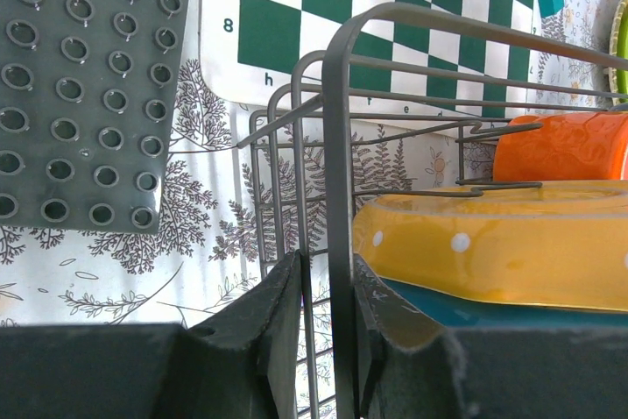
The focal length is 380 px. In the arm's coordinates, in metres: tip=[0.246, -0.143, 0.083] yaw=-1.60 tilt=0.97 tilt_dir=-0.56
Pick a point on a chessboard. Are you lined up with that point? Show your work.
Chessboard: at (412, 42)
Spot straight below the gripper: (246, 237)
Gap right in the image ≈ 0.126 m
Gap up in the image ≈ 0.130 m
Image right, in the arm's axes = (cos(yaw), sin(yaw)) = (cos(-1.60), sin(-1.60)) = (-0.029, -1.000)
Image up, in the arm's axes = (-sin(yaw), cos(yaw)) = (1.000, -0.029)
Move = gap right × image right + gap up × image up = 0.126 × (-0.029, -1.000) + 0.130 × (1.000, -0.029) = (0.126, -0.130) m
Target = tip + move = (0.246, -0.143) + (0.126, -0.130) = (0.372, -0.273) m
Distance to move = √(0.126² + (-0.130)²) = 0.181 m
Lined up (within 0.02 m)? 0.181 ≥ 0.02, so no
